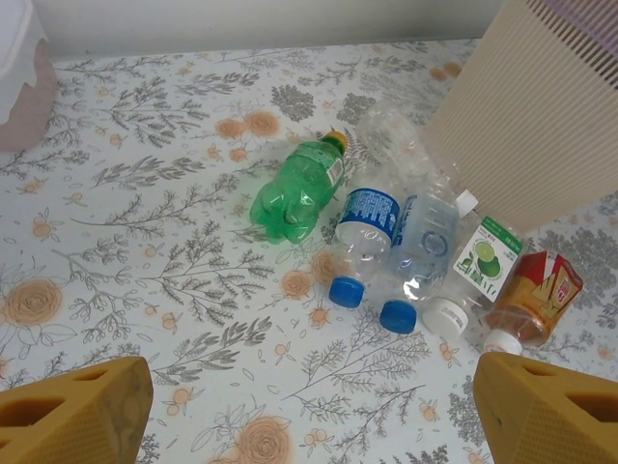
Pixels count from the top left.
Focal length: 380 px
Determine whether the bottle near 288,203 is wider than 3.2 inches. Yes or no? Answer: no
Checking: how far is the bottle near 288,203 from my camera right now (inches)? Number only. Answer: 13.3
